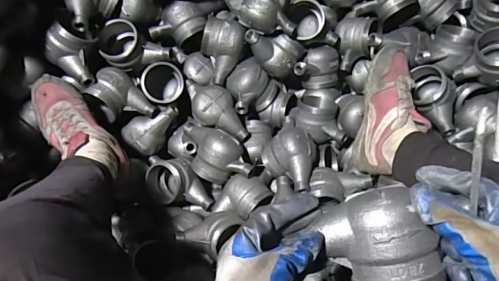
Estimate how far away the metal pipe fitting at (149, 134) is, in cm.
74.7
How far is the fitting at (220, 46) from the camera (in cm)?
76.1
